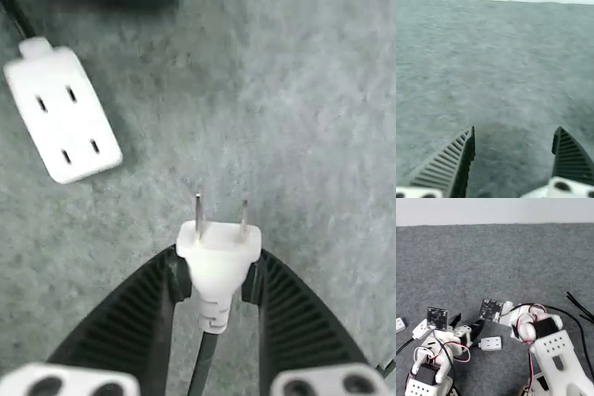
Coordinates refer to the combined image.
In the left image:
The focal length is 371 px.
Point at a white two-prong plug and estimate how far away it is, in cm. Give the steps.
Pixel: (217, 248)
Endpoints: (175, 245), (245, 278)
Size in the image = sqrt((245 - 175)**2 + (278 - 245)**2) = 77 px
Actual size ~ 2.3 cm
Distance from the camera = focal length * actual size / size in the image = 371 * 2.3 / 77 = 11.1 cm
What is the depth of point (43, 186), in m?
0.174
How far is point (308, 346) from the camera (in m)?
0.086
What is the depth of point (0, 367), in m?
0.183
